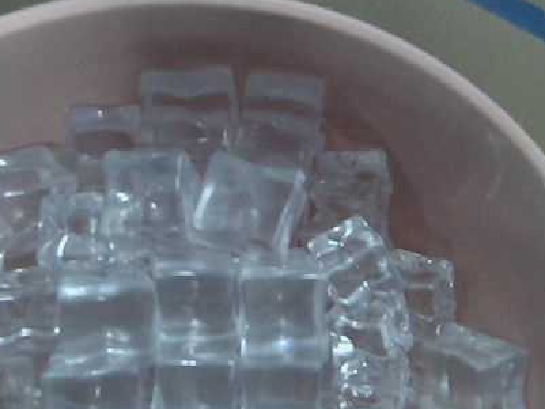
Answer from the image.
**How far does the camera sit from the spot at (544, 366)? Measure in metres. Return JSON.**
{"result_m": 0.168}

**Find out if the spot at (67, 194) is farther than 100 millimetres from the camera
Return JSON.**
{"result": true}

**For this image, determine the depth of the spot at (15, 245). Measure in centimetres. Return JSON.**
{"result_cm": 16.5}

